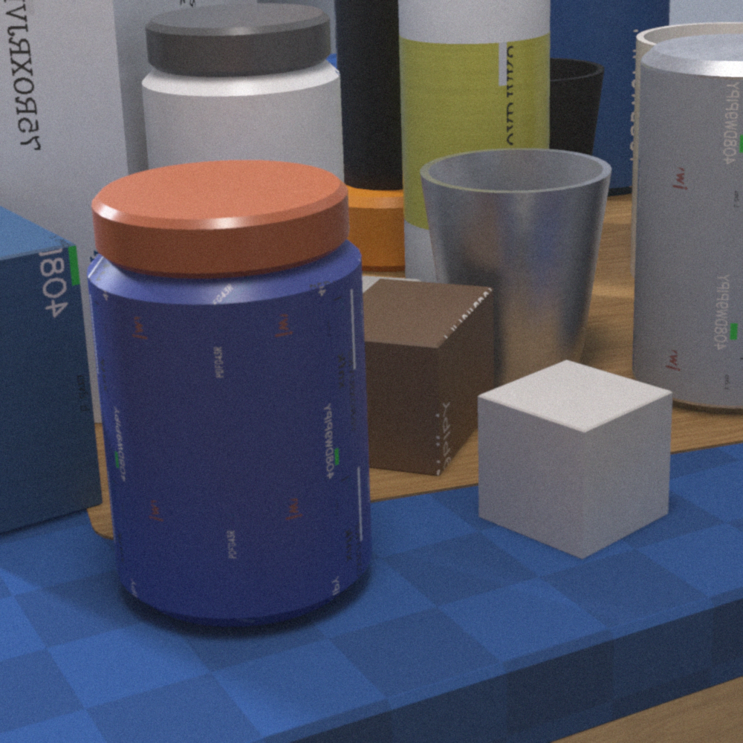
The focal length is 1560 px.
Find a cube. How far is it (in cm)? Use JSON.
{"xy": [574, 456], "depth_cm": 43.9}
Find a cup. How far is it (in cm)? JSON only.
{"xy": [521, 245], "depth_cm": 53.9}
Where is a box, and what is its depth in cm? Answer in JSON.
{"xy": [425, 371], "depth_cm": 49.0}
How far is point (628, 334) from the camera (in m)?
0.62
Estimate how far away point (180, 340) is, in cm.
38.3
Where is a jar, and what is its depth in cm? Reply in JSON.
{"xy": [232, 388], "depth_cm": 38.6}
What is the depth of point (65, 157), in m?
0.52
